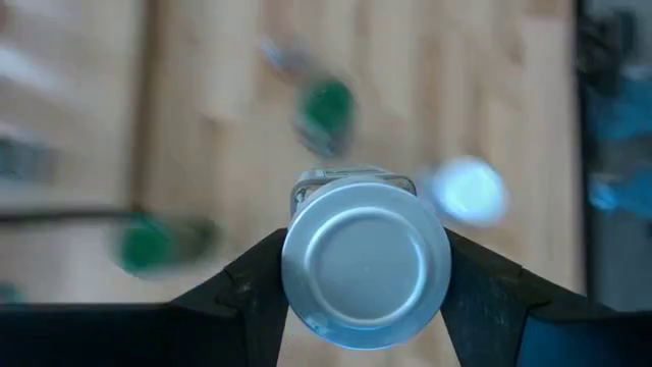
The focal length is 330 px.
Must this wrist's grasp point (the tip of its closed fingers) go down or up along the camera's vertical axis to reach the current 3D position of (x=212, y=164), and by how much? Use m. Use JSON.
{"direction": "up", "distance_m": 0.042}

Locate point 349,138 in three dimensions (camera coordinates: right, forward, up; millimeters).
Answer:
(24, 359, 52)

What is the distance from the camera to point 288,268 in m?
0.09

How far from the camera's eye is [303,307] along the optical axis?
0.09 metres

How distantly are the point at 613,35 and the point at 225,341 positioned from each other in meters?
0.44

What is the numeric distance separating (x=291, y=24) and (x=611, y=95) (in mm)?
347

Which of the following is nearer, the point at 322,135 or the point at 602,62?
the point at 322,135

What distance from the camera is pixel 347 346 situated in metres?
0.09

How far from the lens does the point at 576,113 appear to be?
0.36 meters

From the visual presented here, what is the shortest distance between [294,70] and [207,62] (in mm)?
99

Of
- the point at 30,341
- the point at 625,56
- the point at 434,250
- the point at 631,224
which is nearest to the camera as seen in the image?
the point at 30,341

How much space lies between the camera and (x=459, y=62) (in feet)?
1.20

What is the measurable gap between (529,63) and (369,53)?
179 millimetres

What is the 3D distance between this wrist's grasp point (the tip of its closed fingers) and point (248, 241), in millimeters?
260

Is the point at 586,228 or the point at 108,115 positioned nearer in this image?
the point at 108,115

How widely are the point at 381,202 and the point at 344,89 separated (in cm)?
18.6

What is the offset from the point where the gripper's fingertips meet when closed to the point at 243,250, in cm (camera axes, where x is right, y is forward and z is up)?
(-9.9, 23.8, -4.8)

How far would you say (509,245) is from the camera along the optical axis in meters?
0.35

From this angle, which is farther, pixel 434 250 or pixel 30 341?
pixel 434 250

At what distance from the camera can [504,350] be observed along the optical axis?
0.221 ft

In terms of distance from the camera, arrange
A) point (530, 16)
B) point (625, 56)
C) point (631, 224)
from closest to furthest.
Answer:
point (625, 56) < point (631, 224) < point (530, 16)

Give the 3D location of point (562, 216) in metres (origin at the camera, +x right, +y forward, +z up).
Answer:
(0.251, 0.349, -0.033)

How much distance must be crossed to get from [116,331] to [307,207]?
0.06 meters

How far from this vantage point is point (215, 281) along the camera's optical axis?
0.229 ft

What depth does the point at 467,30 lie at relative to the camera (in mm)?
370

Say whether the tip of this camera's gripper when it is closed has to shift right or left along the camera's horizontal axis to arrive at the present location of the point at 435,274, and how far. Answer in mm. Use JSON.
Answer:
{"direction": "right", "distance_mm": 18}

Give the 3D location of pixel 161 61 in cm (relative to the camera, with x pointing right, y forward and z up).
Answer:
(-18.8, 36.9, 14.0)
